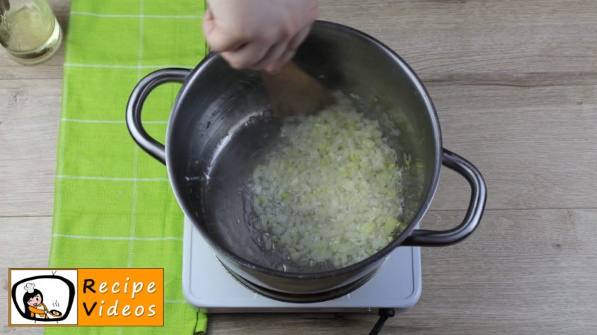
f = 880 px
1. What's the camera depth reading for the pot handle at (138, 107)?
approximately 76.4 centimetres
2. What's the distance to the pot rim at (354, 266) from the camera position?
approximately 69.1 centimetres
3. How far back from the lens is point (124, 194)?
approximately 90.1 centimetres
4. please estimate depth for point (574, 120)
approximately 93.8 centimetres
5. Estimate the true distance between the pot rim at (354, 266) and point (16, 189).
approximately 40.2 centimetres
